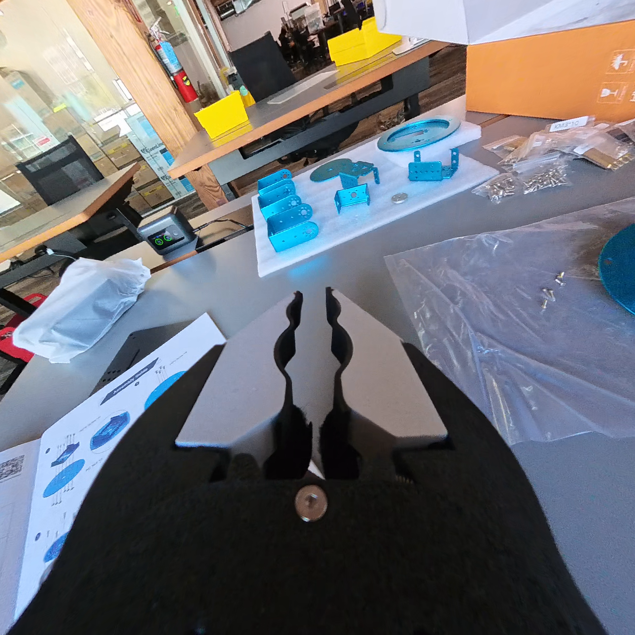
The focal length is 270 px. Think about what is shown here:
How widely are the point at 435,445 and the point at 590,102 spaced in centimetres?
46.3

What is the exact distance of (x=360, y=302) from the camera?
0.257m

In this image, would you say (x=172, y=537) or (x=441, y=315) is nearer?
(x=172, y=537)

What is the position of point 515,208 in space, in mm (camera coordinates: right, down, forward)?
(198, -110, 267)

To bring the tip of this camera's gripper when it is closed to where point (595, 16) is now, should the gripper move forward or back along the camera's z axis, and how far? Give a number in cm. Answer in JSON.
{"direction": "forward", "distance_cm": 20.0}

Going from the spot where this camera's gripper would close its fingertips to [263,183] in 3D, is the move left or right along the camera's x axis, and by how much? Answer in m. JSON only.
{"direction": "left", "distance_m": 0.104}

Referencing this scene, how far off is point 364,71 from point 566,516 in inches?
51.28

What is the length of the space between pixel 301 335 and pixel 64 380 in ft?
1.077

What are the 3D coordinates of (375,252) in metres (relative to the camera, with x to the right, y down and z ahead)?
(0.065, -0.073, 0.298)

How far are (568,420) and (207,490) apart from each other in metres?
0.188

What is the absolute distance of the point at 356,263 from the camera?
0.970ft

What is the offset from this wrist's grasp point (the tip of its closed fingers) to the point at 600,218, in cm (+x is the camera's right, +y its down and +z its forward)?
(23.9, -6.9, 7.2)

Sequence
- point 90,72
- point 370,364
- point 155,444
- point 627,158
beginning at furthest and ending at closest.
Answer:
point 90,72 → point 627,158 → point 370,364 → point 155,444

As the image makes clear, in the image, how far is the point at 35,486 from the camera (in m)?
0.239

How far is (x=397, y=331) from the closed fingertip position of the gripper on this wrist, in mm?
99

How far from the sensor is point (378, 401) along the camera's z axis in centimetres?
7.4

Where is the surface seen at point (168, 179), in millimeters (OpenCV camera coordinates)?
(-2024, -1871, 3611)

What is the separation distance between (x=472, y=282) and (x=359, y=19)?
5.837 meters

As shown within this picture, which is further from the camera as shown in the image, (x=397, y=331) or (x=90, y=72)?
(x=90, y=72)

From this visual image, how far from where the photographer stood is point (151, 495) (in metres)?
0.054

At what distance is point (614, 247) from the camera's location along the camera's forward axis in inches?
7.37

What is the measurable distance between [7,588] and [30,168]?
250.1 centimetres

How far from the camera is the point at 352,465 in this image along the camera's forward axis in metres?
0.168

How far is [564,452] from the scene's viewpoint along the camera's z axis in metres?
0.139

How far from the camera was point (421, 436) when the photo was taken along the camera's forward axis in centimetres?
6.5

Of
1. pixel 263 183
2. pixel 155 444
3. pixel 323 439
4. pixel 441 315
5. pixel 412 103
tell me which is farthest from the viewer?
pixel 412 103

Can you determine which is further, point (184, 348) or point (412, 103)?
point (412, 103)
